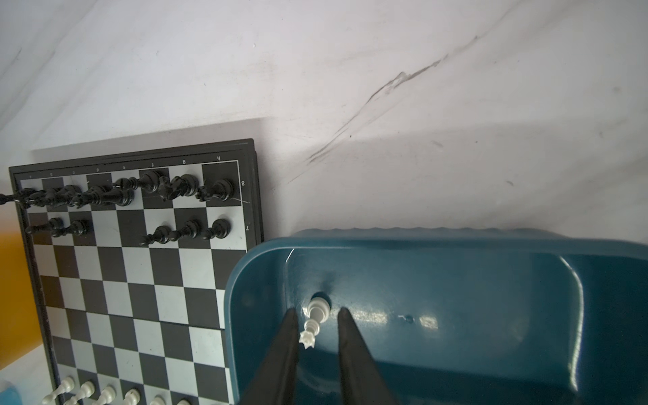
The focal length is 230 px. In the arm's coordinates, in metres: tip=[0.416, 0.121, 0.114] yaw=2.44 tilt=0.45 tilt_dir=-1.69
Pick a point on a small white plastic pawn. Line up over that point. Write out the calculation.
Small white plastic pawn: at (66, 385)
Going straight down, the gripper lands at: (343, 245)
Offset right in the image ≈ -0.329 m
Offset up in the image ≈ -0.184 m
Image right, in the arm's axes = (cos(yaw), sin(yaw)) = (cos(2.44), sin(2.44)) = (-0.764, 0.645)
Image up, in the arm's axes = (-sin(yaw), cos(yaw)) = (-0.645, -0.764)
Move = offset right × image right + offset up × image up = -0.329 × (-0.764, 0.645) + (-0.184) × (-0.645, -0.764) = (0.370, -0.072) m
Goal = tip + move = (0.416, 0.121) + (0.370, -0.072) = (0.786, 0.049) m
Distance to move = √(0.370² + (-0.072)²) = 0.377 m
Lined up to begin with (within 0.02 m)? 0.377 ≥ 0.02, so no
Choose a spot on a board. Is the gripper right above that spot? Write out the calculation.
Board: at (129, 302)
Going straight down, the gripper lands at: (343, 245)
Offset right in the image ≈ -0.221 m
Offset up in the image ≈ -0.070 m
Image right, in the arm's axes = (cos(yaw), sin(yaw)) = (cos(2.44), sin(2.44)) = (-0.764, 0.645)
Image up, in the arm's axes = (-sin(yaw), cos(yaw)) = (-0.645, -0.764)
Move = offset right × image right + offset up × image up = -0.221 × (-0.764, 0.645) + (-0.070) × (-0.645, -0.764) = (0.214, -0.089) m
Goal = tip + move = (0.416, 0.121) + (0.214, -0.089) = (0.630, 0.032) m
Distance to move = √(0.214² + (-0.089)²) = 0.232 m
Lined up (within 0.02 m)? 0.232 ≥ 0.02, so no
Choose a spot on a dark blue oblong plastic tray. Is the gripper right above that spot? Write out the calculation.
Dark blue oblong plastic tray: at (493, 315)
Going straight down, the gripper lands at: (343, 245)
Offset right in the image ≈ 0.111 m
Offset up in the image ≈ -0.042 m
Image right, in the arm's axes = (cos(yaw), sin(yaw)) = (cos(2.44), sin(2.44)) = (-0.764, 0.645)
Image up, in the arm's axes = (-sin(yaw), cos(yaw)) = (-0.645, -0.764)
Move = offset right × image right + offset up × image up = 0.111 × (-0.764, 0.645) + (-0.042) × (-0.645, -0.764) = (-0.058, 0.104) m
Goal = tip + move = (0.416, 0.121) + (-0.058, 0.104) = (0.358, 0.225) m
Distance to move = √((-0.058)² + 0.104²) = 0.119 m
Lined up (within 0.02 m)? 0.119 ≥ 0.02, so no
